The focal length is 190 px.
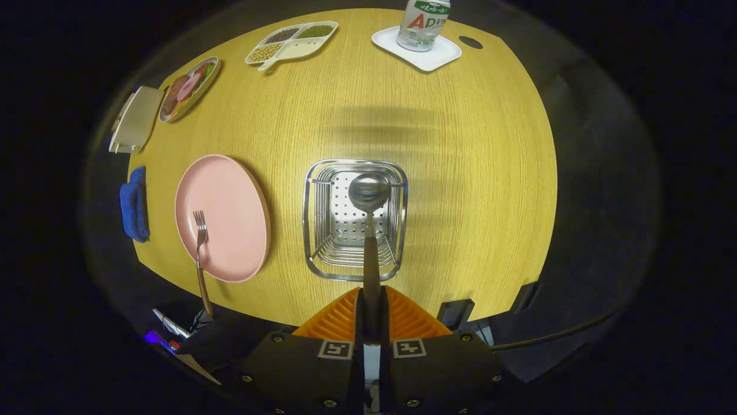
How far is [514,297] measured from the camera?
24.8 centimetres

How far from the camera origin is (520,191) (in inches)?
8.97

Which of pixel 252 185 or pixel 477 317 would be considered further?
pixel 477 317

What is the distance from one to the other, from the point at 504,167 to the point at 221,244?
460 millimetres

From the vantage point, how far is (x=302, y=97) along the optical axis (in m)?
0.218

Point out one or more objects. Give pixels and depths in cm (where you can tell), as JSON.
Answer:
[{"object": "open wire cutlery holder", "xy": [321, 228]}, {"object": "spoon", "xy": [369, 196], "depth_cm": 19.7}, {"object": "pink plate", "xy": [232, 199], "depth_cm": 23.0}, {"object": "fork", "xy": [200, 240]}, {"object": "desk", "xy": [465, 169], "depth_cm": 22.6}]

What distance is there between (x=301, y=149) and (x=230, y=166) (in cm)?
11.6

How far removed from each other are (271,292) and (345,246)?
0.158 meters

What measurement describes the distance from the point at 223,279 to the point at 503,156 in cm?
48.3

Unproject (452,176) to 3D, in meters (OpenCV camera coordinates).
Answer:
(0.108, -0.046, 0.228)

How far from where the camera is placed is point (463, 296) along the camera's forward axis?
0.239 m

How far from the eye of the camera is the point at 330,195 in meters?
0.230

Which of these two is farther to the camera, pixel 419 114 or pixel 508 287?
pixel 508 287

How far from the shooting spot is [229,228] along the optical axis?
23.6cm

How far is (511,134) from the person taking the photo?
0.217 meters

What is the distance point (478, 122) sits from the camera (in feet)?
0.713

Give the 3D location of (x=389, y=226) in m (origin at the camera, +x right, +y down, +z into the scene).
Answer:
(0.026, 0.026, 0.230)
